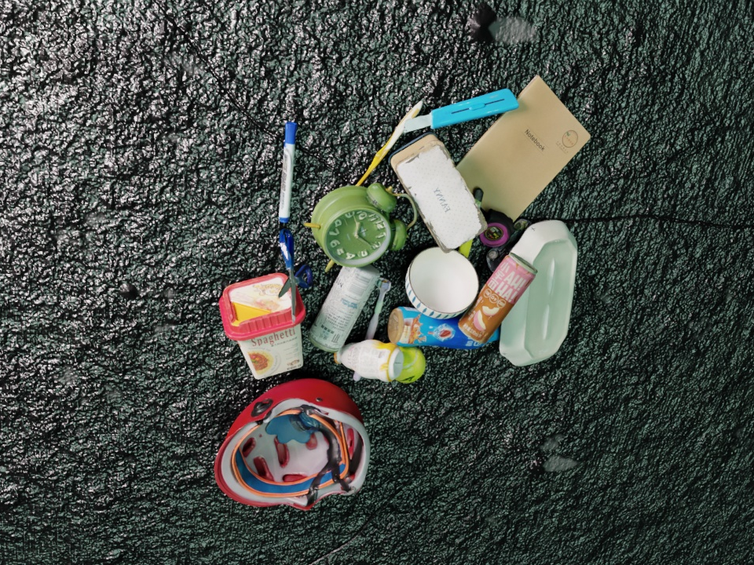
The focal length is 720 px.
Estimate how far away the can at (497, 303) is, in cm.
114.8
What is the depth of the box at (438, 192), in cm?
109.2
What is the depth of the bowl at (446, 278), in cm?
115.6
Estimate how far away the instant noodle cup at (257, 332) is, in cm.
107.8
